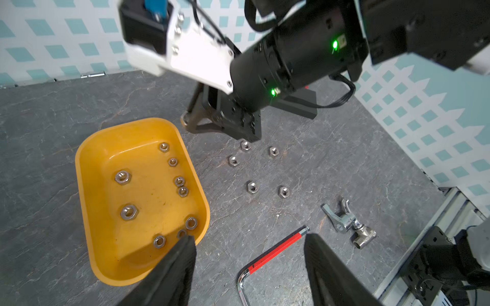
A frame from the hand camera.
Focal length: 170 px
the shallow yellow-orange plastic tray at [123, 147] L/R of the jaws - Left
tool tip to the domed silver nut at [123, 175] - 347 mm
forward fingertip travel left to the shallow yellow-orange plastic tray - 257 mm
